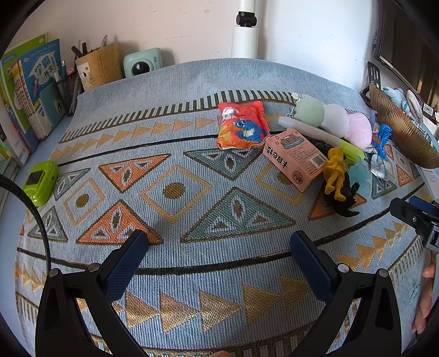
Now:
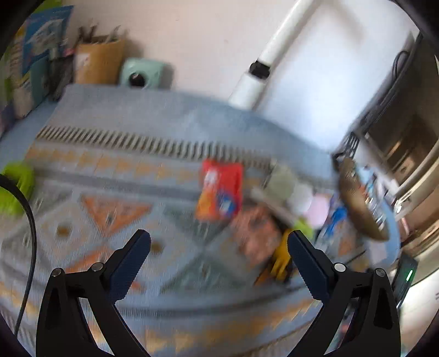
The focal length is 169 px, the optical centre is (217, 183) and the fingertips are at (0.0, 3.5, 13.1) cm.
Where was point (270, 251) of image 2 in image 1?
[319, 174]
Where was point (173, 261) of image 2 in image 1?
[196, 201]
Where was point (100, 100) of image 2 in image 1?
[111, 95]
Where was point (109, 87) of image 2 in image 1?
[116, 81]
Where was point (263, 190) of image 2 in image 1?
[292, 118]
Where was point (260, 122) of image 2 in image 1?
[270, 66]
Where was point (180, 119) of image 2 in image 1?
[190, 83]
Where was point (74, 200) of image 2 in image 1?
[92, 173]
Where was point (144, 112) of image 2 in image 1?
[153, 89]
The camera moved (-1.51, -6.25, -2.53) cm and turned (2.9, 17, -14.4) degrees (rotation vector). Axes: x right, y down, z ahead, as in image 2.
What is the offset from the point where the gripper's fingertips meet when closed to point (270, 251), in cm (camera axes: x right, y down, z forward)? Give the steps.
In image 1: (319, 174)
Lens distortion: too large to triangulate
Depth by eye ≈ 16.7 cm
Right of the camera ≈ 5.8 cm
Down from the camera ≈ 7.4 cm
Offset = (right, down, depth) - fingertips = (5.8, 7.4, 16.7) - (0.0, 3.5, 13.1) = (5.8, 3.9, 3.6) cm
Between the fingers? no
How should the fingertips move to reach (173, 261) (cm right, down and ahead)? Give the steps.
In image 1: (196, 201)
Lens distortion: too large to triangulate
Depth by eye ≈ 14.4 cm
Right of the camera ≈ -4.2 cm
Down from the camera ≈ 7.4 cm
Offset = (right, down, depth) - fingertips = (-4.2, 7.4, 14.4) - (0.0, 3.5, 13.1) = (-4.2, 3.9, 1.3) cm
Between the fingers? no
